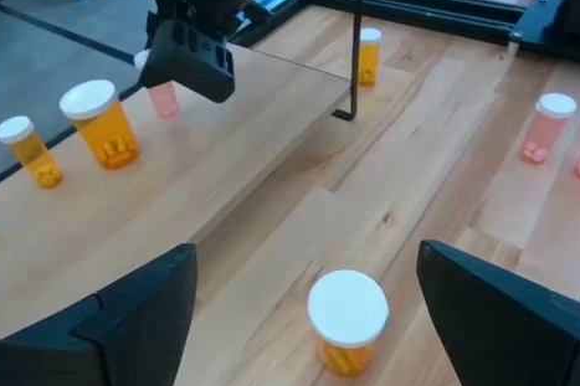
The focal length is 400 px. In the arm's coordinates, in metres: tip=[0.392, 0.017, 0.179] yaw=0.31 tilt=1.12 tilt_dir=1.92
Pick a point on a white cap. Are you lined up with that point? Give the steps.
White cap: pixel (349, 324)
Spot straight below the gripper: below the picture
Offset right in the picture ≈ 0.024 m
Offset up in the picture ≈ 0.039 m
Picture right, in the arm's axes = (cos(yaw), sin(yaw)) = (cos(0.31), sin(0.31)) = (0.952, 0.305)
Picture up, in the arm's axes = (-sin(yaw), cos(yaw)) = (-0.305, 0.952)
Move = offset right · picture right + offset up · picture up = 0.024 · (0.952, 0.305) + 0.039 · (-0.305, 0.952) = (0.011, 0.044) m
Goal = tip + move = (0.392, 0.017) + (0.011, 0.044) = (0.403, 0.061) m
Distance to move = √(0.011² + 0.044²) = 0.045 m
Lined up (within 0.02 m)? 0.045 ≥ 0.02, so no
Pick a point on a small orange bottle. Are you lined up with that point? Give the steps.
Small orange bottle: pixel (27, 149)
Spot straight below the gripper: below the picture
Offset right in the picture ≈ -0.217 m
Offset up in the picture ≈ 0.186 m
Picture right, in the arm's axes = (cos(yaw), sin(yaw)) = (cos(0.31), sin(0.31)) = (0.952, 0.305)
Picture up, in the arm's axes = (-sin(yaw), cos(yaw)) = (-0.305, 0.952)
Move = offset right · picture right + offset up · picture up = -0.217 · (0.952, 0.305) + 0.186 · (-0.305, 0.952) = (-0.263, 0.111) m
Goal = tip + move = (0.392, 0.017) + (-0.263, 0.111) = (0.129, 0.128) m
Distance to move = √((-0.263)² + 0.111²) = 0.285 m
Lined up (within 0.02 m)? 0.285 ≥ 0.02, so no
